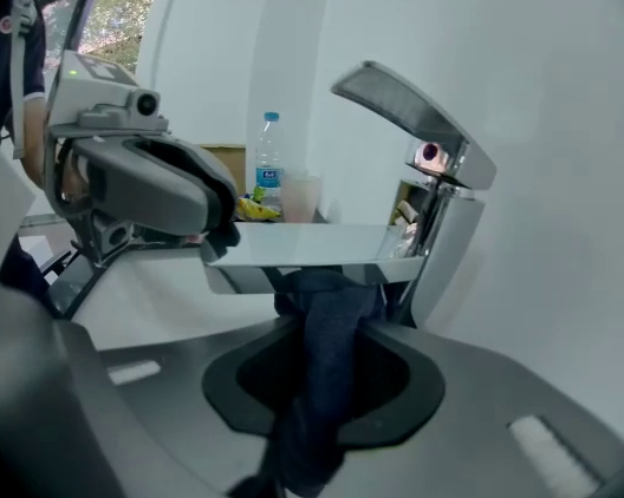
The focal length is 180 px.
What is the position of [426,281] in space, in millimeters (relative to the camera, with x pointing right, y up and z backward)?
(65, -20, -90)

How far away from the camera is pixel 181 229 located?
0.072 m

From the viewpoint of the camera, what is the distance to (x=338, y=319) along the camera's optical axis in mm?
86

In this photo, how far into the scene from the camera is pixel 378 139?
21.8 centimetres

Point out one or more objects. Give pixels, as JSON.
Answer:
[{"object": "dark cloth", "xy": [319, 405]}]

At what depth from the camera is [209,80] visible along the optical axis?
0.530 m

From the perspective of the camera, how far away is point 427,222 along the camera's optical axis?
8.1cm

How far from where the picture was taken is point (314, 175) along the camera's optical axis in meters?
0.487

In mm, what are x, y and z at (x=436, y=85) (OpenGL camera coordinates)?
(127, 167, -113)

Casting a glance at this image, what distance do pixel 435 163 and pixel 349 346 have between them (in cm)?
10.1

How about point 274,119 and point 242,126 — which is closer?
point 274,119

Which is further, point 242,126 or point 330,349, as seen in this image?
point 242,126

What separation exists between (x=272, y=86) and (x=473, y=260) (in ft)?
2.054

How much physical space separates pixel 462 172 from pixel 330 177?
356mm

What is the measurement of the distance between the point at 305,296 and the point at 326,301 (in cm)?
1.4

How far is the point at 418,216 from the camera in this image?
0.277 feet

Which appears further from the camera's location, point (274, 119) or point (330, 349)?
point (274, 119)

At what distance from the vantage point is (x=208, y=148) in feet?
2.135
